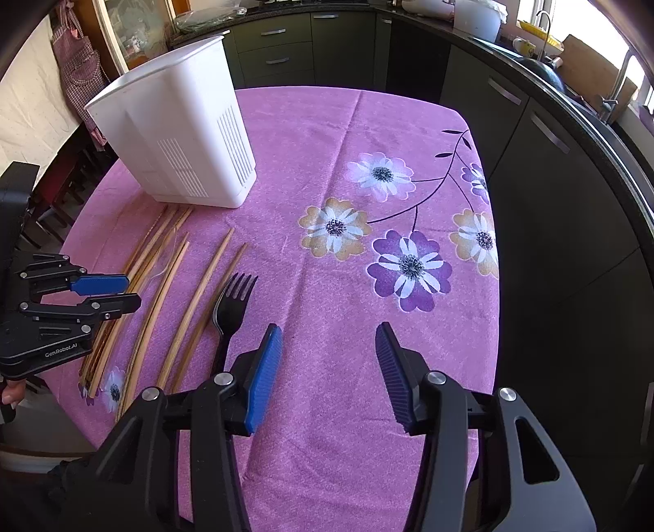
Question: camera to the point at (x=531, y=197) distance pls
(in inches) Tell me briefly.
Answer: Somewhere near 17.0 inches.

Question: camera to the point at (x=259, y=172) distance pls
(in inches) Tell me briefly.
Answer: Somewhere near 10.1 inches.

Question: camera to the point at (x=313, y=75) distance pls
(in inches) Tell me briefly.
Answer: Somewhere near 52.1 inches.

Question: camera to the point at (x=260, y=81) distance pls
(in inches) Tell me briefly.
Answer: Somewhere near 51.3 inches.

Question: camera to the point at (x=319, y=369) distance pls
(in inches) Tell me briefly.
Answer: Somewhere near 6.7 inches.

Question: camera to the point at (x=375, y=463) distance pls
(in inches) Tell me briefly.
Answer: Somewhere near 5.4 inches.

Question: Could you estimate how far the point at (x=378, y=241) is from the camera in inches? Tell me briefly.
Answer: Depth: 8.3 inches.

